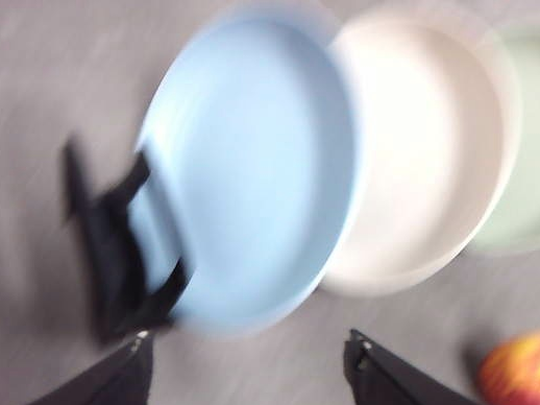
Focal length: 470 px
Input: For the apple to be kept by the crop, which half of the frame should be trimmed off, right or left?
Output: left
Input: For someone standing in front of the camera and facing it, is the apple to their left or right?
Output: left
